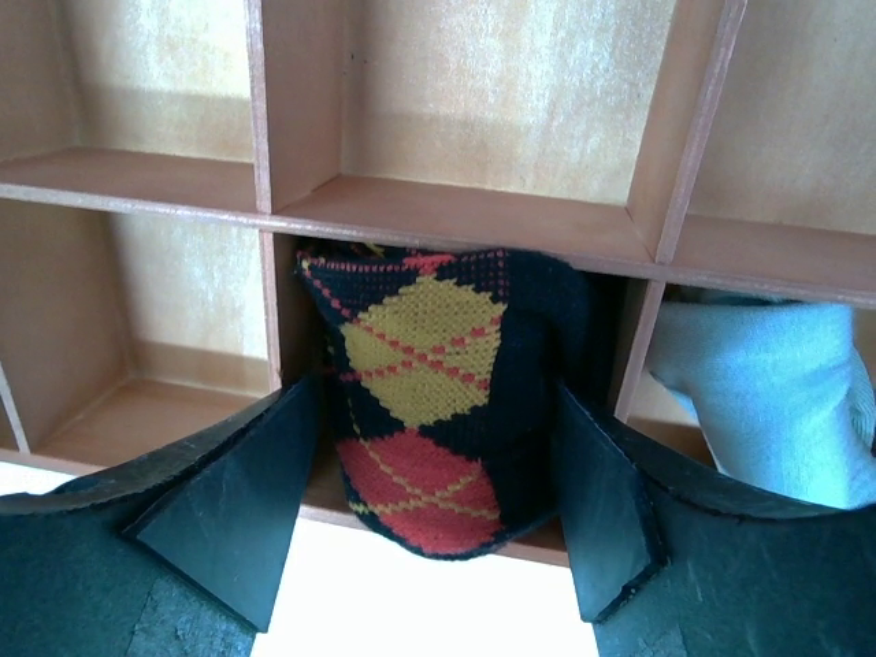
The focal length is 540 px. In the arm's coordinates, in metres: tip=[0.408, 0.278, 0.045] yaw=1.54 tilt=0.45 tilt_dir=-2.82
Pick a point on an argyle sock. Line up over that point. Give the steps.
Argyle sock: pixel (438, 397)
Going straight down, the gripper lands at: (429, 392)
Gap right in the picture: about 0.008 m
Gap up in the picture: about 0.017 m
Picture right, in the arm's axes = (cos(yaw), sin(yaw)) = (cos(1.54), sin(1.54)) = (0.031, 1.000)
Picture up, in the arm's axes = (-sin(yaw), cos(yaw)) = (-1.000, 0.031)
Move = gap right * picture right + gap up * picture up = 0.008 * (0.031, 1.000) + 0.017 * (-1.000, 0.031) = (-0.017, 0.009) m
Goal = tip + move = (0.408, 0.278) + (-0.017, 0.009) = (0.391, 0.287) m
Length of the move = sqrt((-0.017)^2 + 0.009^2) = 0.019 m
Lined up already (within 0.02 m)? 0.019 < 0.02, so yes
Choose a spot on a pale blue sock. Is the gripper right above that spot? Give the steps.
Pale blue sock: pixel (767, 390)
Going straight down, the gripper lands at: (429, 392)
Gap right in the picture: about 0.084 m
Gap up in the picture: about 0.012 m
Picture right, in the arm's axes = (cos(yaw), sin(yaw)) = (cos(1.54), sin(1.54)) = (0.031, 1.000)
Picture up, in the arm's axes = (-sin(yaw), cos(yaw)) = (-1.000, 0.031)
Move = gap right * picture right + gap up * picture up = 0.084 * (0.031, 1.000) + 0.012 * (-1.000, 0.031) = (-0.009, 0.084) m
Goal = tip + move = (0.408, 0.278) + (-0.009, 0.084) = (0.399, 0.362) m
Length of the move = sqrt((-0.009)^2 + 0.084^2) = 0.084 m
Lined up (within 0.02 m)? 0.084 >= 0.02, so no
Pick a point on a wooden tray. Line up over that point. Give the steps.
Wooden tray: pixel (452, 219)
Going straight down, the gripper lands at: (429, 392)
Gap right in the picture: about 0.007 m
Gap up in the picture: about 0.049 m
Picture right, in the arm's axes = (cos(yaw), sin(yaw)) = (cos(1.54), sin(1.54)) = (0.031, 1.000)
Picture up, in the arm's axes = (-sin(yaw), cos(yaw)) = (-1.000, 0.031)
Move = gap right * picture right + gap up * picture up = 0.007 * (0.031, 1.000) + 0.049 * (-1.000, 0.031) = (-0.049, 0.009) m
Goal = tip + move = (0.408, 0.278) + (-0.049, 0.009) = (0.359, 0.287) m
Length of the move = sqrt((-0.049)^2 + 0.009^2) = 0.050 m
Lined up already (within 0.02 m)? 0.050 >= 0.02, so no
